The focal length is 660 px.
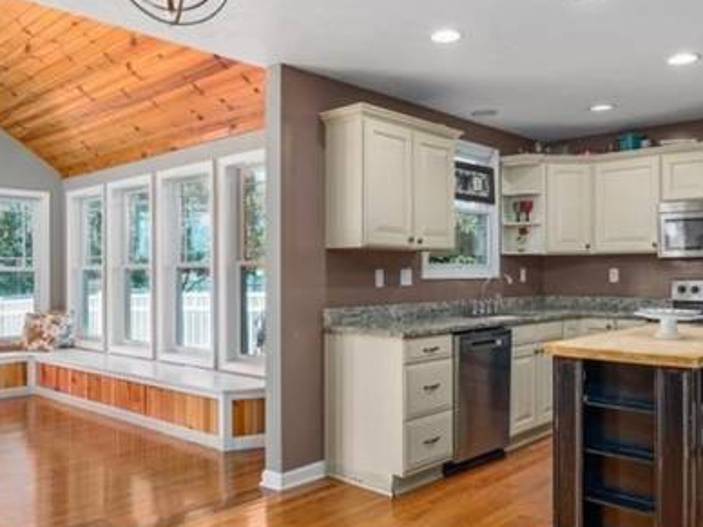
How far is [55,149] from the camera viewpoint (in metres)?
6.97

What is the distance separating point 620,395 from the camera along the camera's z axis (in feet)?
9.13

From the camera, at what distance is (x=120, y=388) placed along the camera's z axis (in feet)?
18.9

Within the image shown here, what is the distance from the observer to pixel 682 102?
4811mm

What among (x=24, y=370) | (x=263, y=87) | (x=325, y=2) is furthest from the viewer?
(x=24, y=370)

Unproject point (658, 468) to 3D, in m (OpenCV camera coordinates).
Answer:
(1.21, 0.81, 2.60)

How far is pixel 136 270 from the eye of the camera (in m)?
6.81

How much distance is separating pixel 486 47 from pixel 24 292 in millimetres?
5881

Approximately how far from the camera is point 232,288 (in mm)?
5675

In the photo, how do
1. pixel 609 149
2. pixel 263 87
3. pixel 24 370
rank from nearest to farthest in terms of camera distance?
pixel 263 87
pixel 609 149
pixel 24 370

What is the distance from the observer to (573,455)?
285cm

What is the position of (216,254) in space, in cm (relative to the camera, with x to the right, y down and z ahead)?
(-115, -7, 564)

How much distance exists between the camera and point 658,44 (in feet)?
11.8

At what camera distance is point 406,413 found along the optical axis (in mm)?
3755

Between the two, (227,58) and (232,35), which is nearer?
(232,35)

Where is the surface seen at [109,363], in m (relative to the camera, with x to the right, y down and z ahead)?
(-2.27, 0.94, 6.23)

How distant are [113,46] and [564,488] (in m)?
4.22

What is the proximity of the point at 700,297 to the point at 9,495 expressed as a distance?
16.3ft

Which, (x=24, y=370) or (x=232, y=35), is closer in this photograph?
(x=232, y=35)

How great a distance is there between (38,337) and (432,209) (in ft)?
15.8

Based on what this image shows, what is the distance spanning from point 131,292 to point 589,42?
5.09 m

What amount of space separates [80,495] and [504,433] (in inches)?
105
